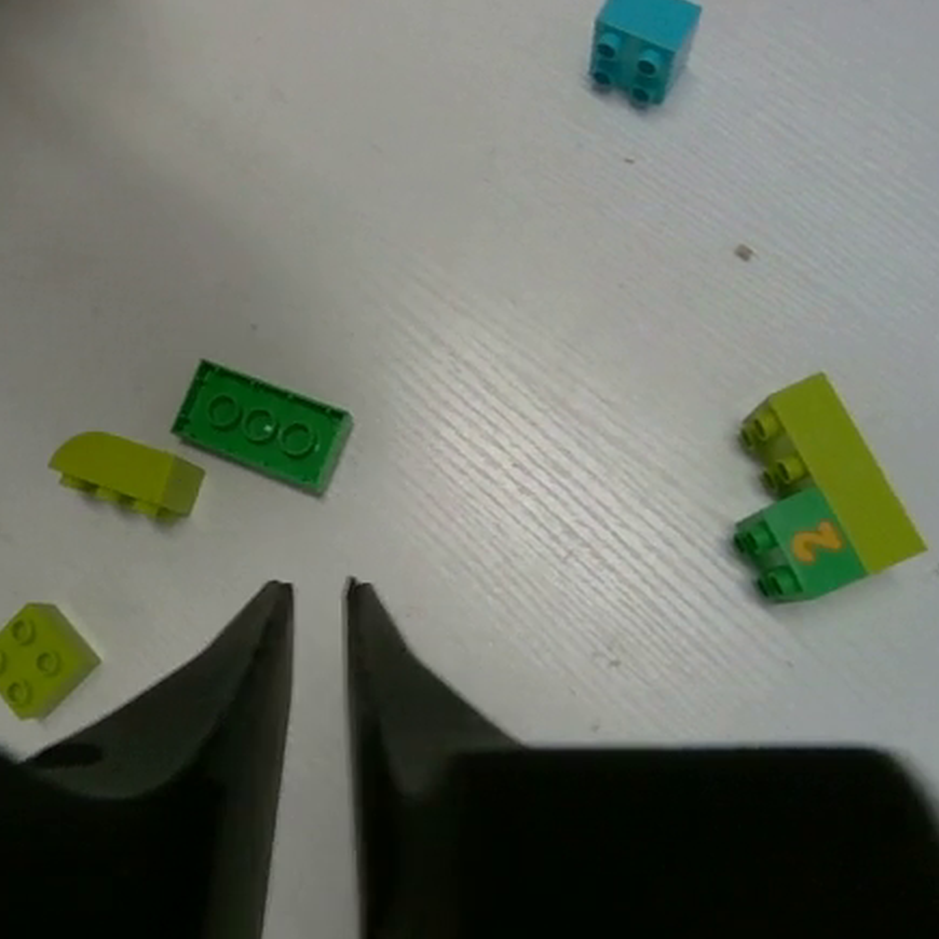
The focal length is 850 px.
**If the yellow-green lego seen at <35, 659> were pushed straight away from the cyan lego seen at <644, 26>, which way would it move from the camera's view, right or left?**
left

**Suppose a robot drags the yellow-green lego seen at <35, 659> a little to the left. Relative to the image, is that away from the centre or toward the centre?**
away from the centre

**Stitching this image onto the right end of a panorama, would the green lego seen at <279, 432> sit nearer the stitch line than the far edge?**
yes

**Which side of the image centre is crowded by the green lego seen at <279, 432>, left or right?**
left

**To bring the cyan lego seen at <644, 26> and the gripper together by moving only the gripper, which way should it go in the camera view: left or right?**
right

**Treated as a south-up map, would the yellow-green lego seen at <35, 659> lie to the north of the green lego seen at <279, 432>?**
yes

